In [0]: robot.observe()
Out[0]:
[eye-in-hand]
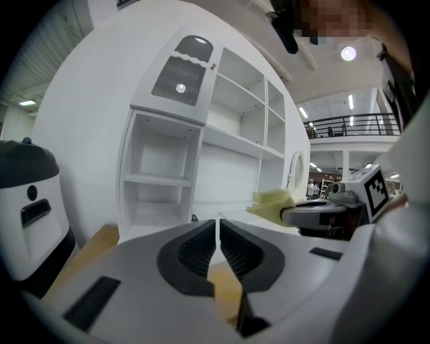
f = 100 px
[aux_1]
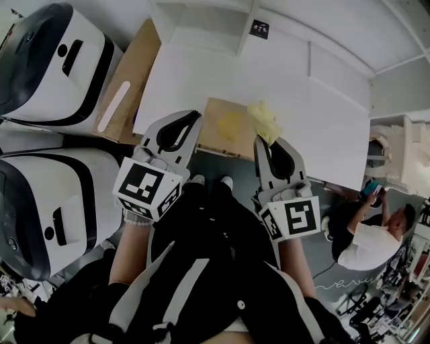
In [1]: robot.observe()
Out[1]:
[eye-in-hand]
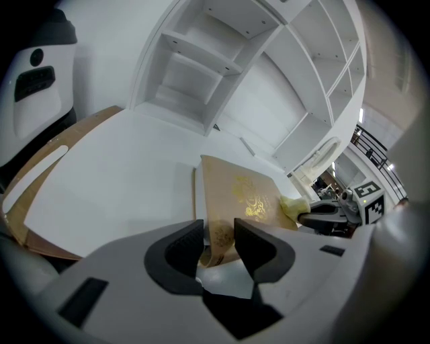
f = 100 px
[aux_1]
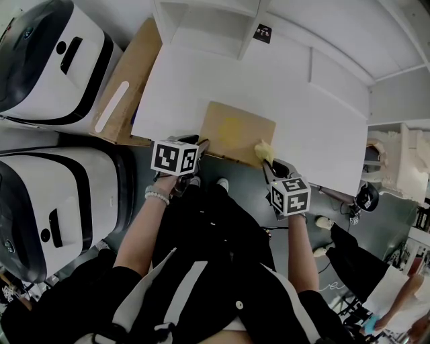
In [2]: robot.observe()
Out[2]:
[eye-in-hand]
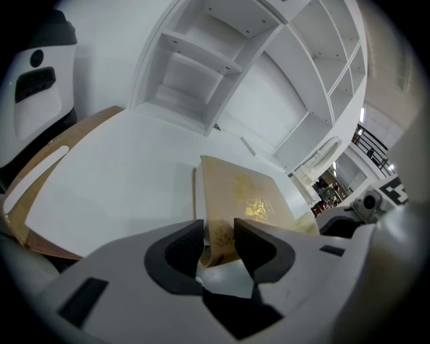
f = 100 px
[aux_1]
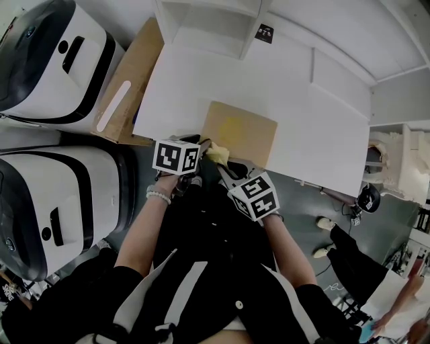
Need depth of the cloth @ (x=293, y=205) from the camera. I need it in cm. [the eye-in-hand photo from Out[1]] Approx. 17.7 centimetres.
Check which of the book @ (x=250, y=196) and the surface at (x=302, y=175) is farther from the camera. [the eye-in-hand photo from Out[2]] The surface at (x=302, y=175).
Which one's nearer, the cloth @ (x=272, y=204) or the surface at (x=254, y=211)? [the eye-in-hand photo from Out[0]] The cloth @ (x=272, y=204).
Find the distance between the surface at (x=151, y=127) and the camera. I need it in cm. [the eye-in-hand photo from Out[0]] Approx. 41.5 centimetres.
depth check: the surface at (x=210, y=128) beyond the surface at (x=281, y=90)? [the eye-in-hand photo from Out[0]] No.
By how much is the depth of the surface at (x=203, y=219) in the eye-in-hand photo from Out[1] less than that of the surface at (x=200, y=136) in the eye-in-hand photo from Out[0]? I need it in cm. 29.1 centimetres.
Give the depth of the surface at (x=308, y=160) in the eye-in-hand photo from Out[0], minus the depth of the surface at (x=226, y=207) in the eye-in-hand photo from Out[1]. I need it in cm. 164.2 centimetres.
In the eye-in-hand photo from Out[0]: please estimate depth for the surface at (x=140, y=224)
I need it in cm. Approx. 38.3 centimetres.
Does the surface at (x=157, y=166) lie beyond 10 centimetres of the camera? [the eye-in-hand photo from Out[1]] Yes.
